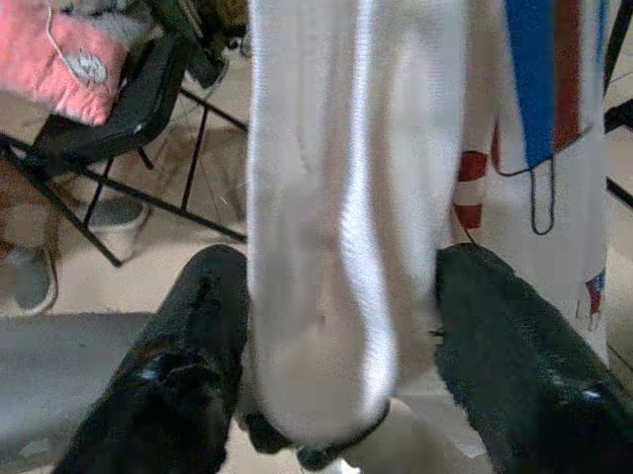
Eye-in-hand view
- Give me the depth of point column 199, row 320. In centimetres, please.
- 7cm
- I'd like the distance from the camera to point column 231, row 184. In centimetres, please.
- 116cm
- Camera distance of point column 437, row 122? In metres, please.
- 0.09m
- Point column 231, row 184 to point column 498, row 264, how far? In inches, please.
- 44in
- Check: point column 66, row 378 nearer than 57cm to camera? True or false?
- true
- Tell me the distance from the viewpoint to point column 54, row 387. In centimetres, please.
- 23cm
